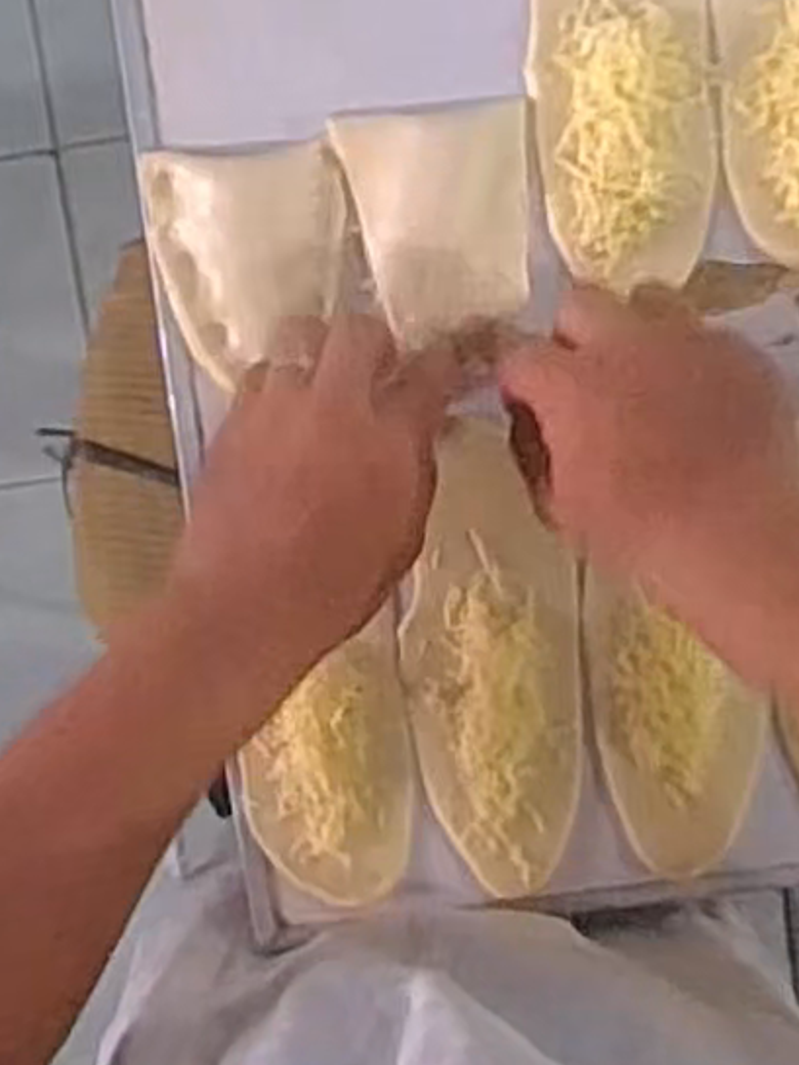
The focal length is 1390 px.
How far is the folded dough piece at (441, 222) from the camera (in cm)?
54.6
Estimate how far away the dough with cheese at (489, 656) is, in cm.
57.9
